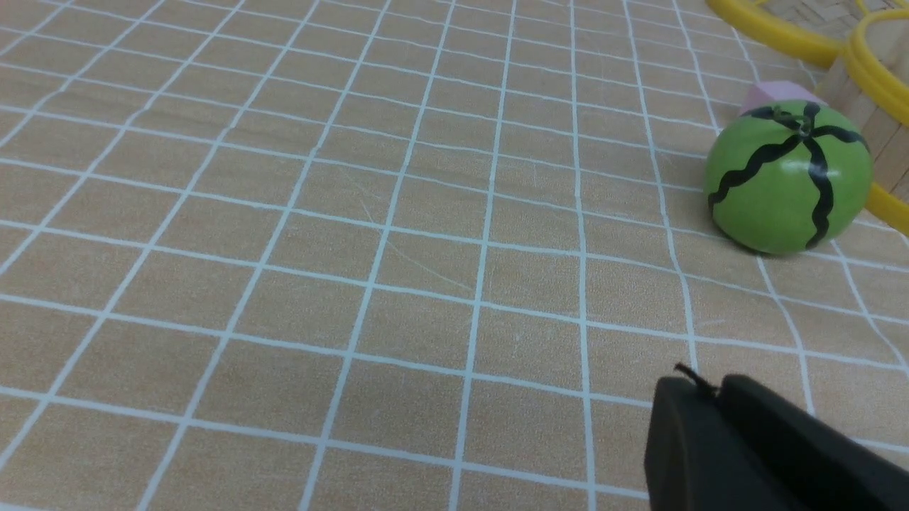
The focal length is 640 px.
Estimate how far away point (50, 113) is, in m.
0.345
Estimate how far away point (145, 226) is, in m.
0.294
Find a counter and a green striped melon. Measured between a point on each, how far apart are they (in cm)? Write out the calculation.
Counter: at (354, 248), depth ≈ 30.3 cm
Green striped melon: at (787, 177), depth ≈ 30.3 cm
Difference across the image ≈ 20.7 cm
Depth difference = 30.3 - 30.3 = 0.0 cm
Straight-line distance = sqrt(difference across the image^2 + depth difference^2) = sqrt(20.7^2 + 0.0^2) = 20.7 cm
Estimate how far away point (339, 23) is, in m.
0.464
